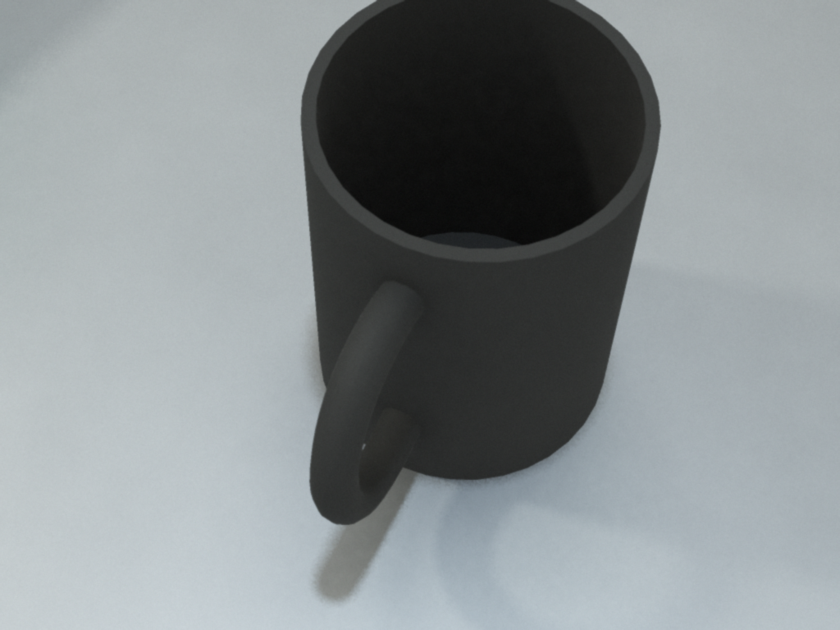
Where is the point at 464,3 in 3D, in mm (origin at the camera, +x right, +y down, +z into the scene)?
(9, -66, 338)

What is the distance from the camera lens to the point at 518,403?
1.148 feet

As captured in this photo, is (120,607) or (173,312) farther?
(173,312)

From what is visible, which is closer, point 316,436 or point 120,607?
point 316,436

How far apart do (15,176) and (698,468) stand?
0.194 metres

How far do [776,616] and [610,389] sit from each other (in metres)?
0.068

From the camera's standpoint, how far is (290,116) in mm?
436

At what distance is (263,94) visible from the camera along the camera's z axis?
1.442ft

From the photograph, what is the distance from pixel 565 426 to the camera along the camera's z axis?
0.375m

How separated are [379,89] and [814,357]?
13.2 cm

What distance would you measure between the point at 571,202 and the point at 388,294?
0.086 m

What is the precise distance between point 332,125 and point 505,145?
5.5 cm

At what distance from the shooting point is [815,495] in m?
0.379

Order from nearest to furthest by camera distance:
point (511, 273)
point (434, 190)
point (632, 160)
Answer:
point (511, 273) < point (632, 160) < point (434, 190)

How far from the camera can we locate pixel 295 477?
380mm

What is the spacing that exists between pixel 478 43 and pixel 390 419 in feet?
0.281

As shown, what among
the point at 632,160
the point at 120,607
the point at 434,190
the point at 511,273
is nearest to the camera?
the point at 511,273

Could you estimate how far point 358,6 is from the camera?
17.97 inches

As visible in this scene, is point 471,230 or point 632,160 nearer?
point 632,160

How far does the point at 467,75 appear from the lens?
35.8 centimetres

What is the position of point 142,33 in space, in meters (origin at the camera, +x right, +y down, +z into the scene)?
(-0.079, -0.080, 0.450)

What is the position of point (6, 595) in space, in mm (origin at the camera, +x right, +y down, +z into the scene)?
(-95, 64, 364)

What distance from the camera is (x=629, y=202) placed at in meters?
0.306
